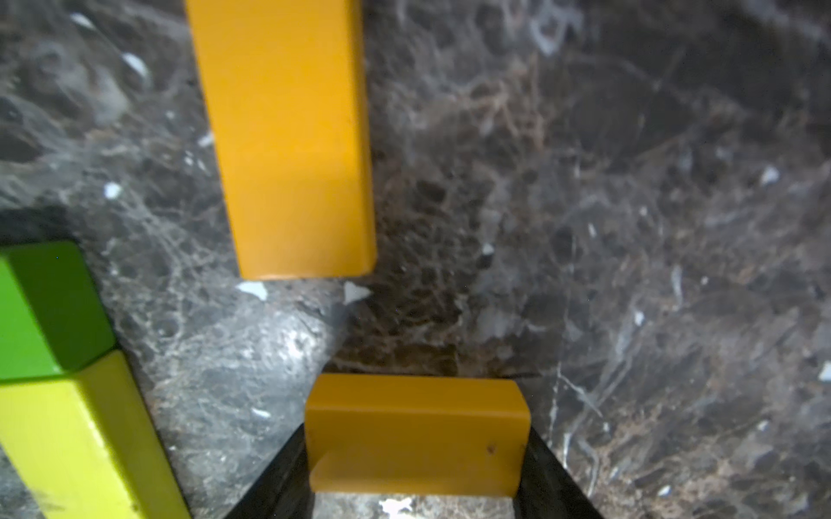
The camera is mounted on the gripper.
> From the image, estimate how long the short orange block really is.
~6.0 centimetres
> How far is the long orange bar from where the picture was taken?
~5.7 centimetres
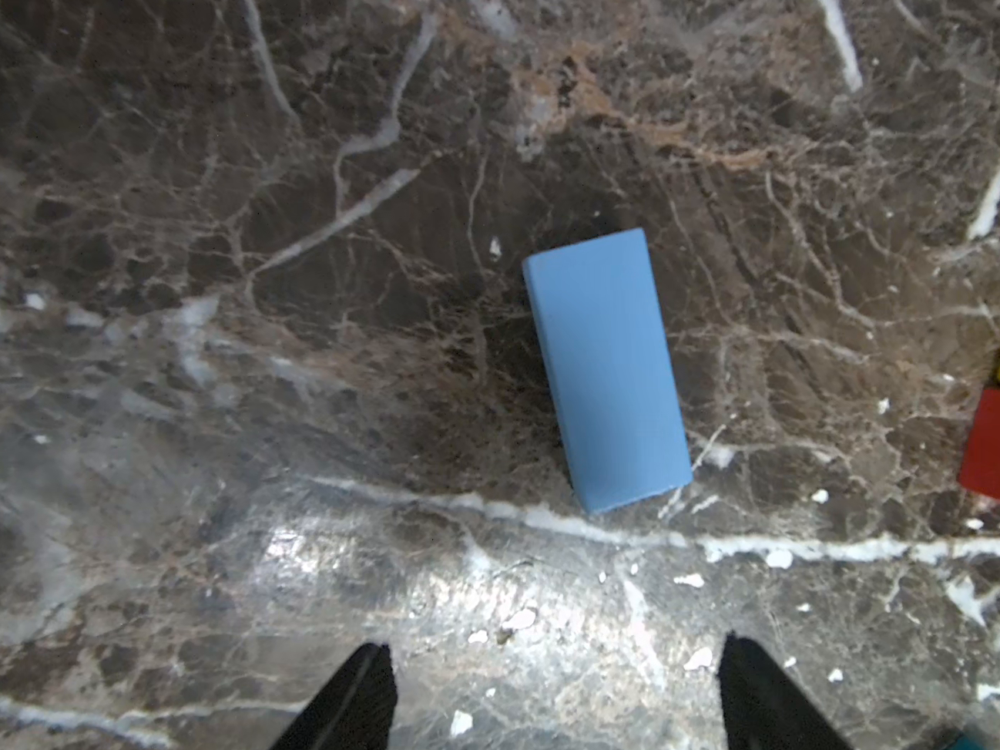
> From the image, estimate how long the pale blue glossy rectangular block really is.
~6.0 centimetres
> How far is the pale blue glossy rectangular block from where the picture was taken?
~12.4 centimetres
